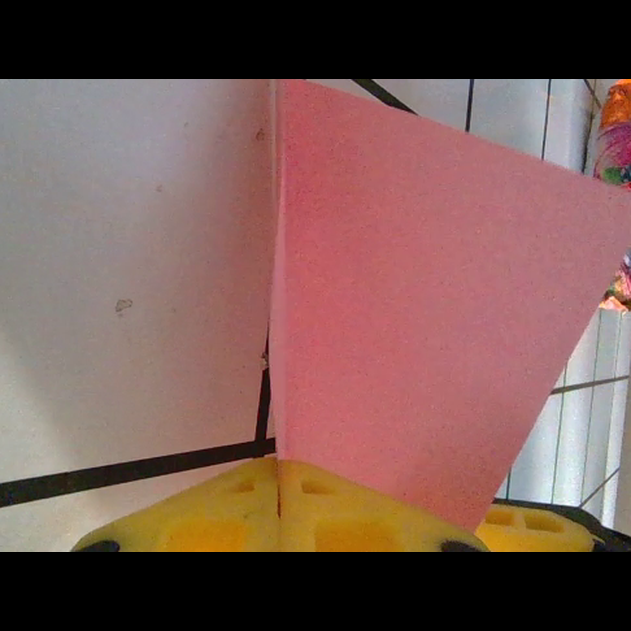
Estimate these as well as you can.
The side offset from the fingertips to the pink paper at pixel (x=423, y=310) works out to 4 centimetres to the right.
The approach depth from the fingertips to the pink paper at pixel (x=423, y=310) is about 5 centimetres.
